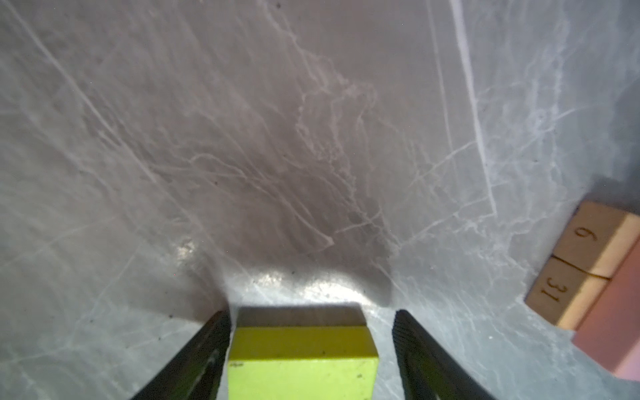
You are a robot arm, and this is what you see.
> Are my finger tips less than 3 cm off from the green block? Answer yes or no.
yes
